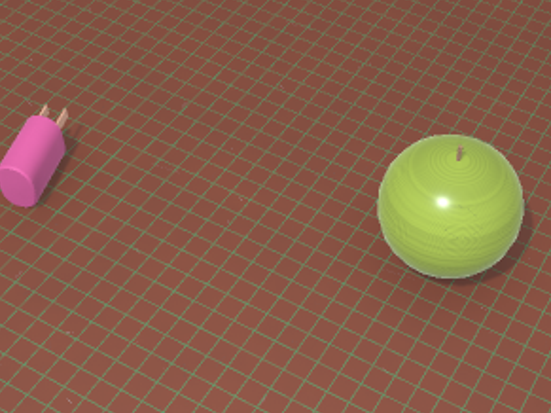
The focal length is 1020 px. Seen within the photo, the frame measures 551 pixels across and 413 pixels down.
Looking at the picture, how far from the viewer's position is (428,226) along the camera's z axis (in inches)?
21.25

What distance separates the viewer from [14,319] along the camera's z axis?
0.576 metres

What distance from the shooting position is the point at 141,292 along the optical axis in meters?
0.586

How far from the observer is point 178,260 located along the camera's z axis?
23.68 inches

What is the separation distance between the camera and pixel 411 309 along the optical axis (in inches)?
22.64

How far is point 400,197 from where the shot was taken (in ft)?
1.803

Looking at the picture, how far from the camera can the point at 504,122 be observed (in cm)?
67.5

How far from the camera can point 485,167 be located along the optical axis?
54.5 centimetres

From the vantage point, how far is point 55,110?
0.686 metres
